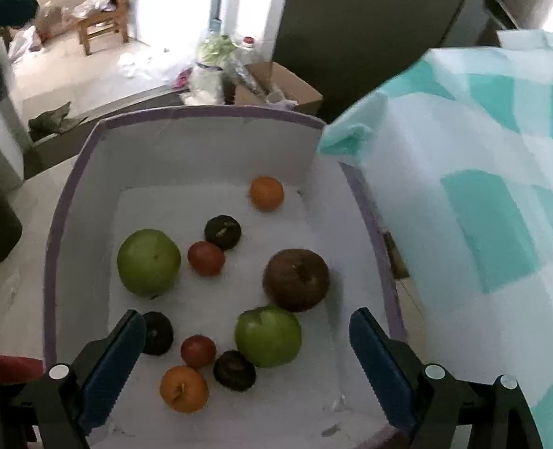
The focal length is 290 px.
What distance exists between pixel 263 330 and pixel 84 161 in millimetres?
226

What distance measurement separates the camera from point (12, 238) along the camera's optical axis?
0.626 meters

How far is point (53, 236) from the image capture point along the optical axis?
174 mm

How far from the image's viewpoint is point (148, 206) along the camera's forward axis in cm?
33.2

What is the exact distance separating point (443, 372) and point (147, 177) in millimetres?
353

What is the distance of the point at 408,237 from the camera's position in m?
0.142

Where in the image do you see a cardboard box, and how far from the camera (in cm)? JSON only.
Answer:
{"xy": [282, 82], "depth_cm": 99.2}

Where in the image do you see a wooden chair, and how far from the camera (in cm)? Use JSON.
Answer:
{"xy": [104, 17], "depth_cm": 117.7}

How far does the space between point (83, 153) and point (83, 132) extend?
3.385ft

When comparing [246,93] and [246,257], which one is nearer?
[246,257]

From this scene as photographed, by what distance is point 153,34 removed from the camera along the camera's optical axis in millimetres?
1288

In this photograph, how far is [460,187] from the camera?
0.118 metres

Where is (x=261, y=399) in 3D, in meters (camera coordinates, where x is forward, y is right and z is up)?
(0.248, -0.012, -0.174)

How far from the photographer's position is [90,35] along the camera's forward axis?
4.121 feet

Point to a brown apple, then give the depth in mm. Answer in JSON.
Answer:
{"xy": [295, 280], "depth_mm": 266}

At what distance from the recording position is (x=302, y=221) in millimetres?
369

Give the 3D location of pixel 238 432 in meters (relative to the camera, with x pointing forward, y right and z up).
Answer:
(0.225, -0.032, -0.203)

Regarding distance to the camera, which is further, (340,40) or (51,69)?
(51,69)

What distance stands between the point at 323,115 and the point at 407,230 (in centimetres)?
92.6
